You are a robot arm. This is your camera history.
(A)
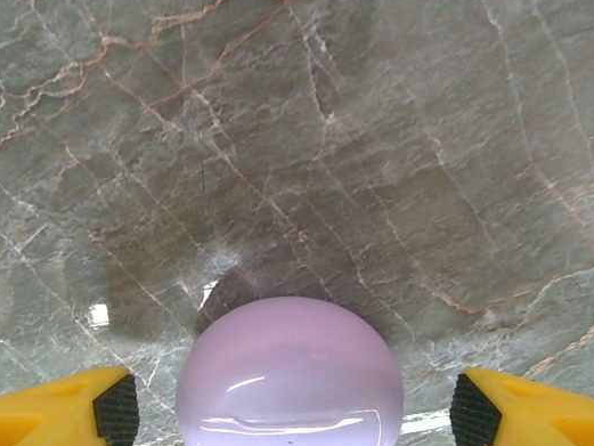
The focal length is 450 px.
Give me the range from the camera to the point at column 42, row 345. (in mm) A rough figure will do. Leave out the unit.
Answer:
105
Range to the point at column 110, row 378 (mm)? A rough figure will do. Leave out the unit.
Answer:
84
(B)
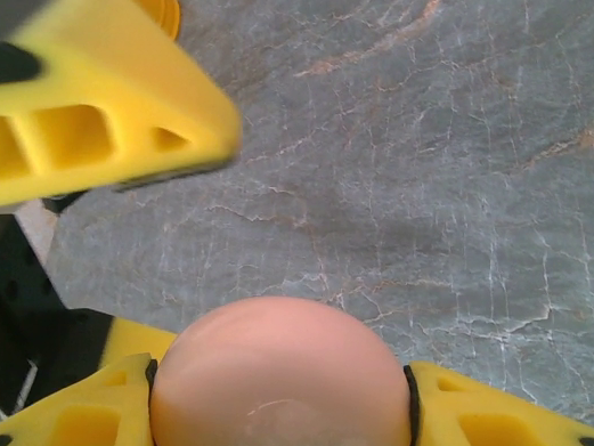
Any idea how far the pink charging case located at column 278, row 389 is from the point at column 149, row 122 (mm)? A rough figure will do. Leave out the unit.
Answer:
47
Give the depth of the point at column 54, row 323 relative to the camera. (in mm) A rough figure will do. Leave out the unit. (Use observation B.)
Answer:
157
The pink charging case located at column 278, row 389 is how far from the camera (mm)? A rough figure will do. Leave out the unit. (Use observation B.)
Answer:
67
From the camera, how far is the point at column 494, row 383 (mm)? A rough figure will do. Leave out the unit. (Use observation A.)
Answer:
81
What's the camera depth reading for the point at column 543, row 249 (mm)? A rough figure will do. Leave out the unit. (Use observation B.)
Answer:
182
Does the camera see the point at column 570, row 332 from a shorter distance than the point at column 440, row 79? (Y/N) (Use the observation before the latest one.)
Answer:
N
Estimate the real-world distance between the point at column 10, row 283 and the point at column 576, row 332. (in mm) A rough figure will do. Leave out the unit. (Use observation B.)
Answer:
199
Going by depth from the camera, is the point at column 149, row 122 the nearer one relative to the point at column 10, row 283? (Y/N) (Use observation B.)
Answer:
Y
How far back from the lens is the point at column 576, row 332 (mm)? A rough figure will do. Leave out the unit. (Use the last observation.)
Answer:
170
